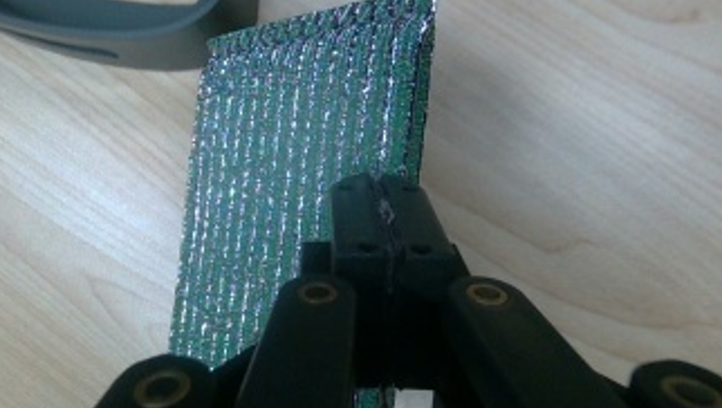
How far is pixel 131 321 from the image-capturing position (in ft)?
0.636

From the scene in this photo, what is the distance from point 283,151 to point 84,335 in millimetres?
123

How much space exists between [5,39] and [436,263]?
0.695ft

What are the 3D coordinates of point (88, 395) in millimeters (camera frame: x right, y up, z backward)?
(-113, -79, -194)

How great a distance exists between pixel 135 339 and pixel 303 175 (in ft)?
0.366

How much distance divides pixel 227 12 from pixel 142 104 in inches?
2.28

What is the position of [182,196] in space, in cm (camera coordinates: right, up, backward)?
(-7.3, 0.3, -19.3)

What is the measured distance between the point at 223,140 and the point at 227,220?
28 mm

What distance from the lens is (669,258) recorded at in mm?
198

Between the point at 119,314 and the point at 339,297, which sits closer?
the point at 339,297

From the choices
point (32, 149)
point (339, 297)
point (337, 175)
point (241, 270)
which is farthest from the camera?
point (32, 149)

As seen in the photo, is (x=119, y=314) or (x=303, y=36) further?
(x=119, y=314)

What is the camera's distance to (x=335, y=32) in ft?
0.450

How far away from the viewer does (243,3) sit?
17.6 cm

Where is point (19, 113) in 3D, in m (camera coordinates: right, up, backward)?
(-0.143, 0.038, -0.192)

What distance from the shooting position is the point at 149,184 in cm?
19.3

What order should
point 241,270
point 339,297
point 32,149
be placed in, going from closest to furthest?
point 339,297 < point 241,270 < point 32,149

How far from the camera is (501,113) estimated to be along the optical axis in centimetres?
19.6

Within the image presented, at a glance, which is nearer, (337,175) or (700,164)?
(337,175)

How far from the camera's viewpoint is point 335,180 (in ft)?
0.442

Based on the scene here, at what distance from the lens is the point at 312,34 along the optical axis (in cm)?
14.3

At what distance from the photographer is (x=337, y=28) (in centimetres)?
13.7

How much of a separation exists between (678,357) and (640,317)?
0.069ft
